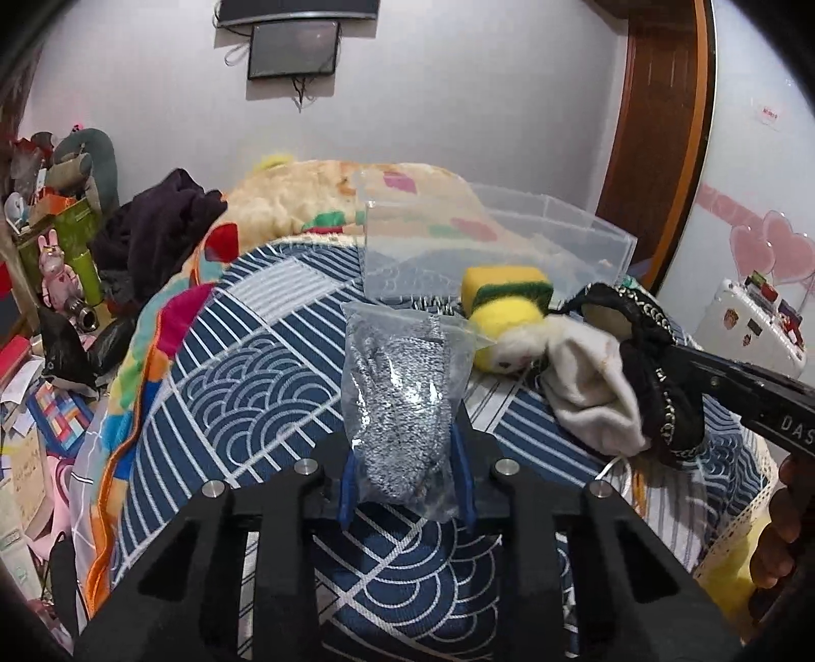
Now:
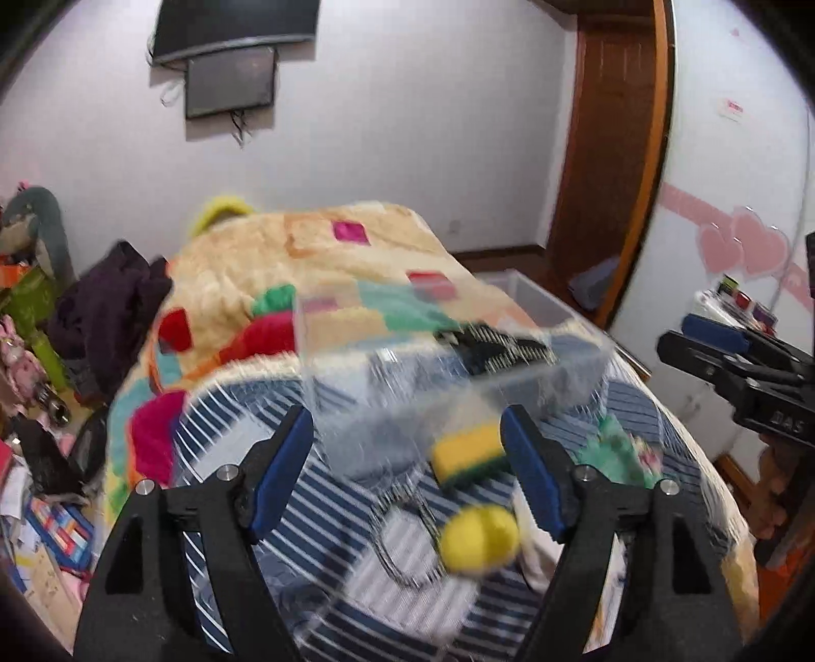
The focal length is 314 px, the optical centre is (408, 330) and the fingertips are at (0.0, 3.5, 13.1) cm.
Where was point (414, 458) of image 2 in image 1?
[444, 296]
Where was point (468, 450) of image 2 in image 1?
[499, 274]
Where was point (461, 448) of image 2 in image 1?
[493, 274]
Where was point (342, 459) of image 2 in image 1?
[377, 286]
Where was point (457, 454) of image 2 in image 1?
[489, 276]
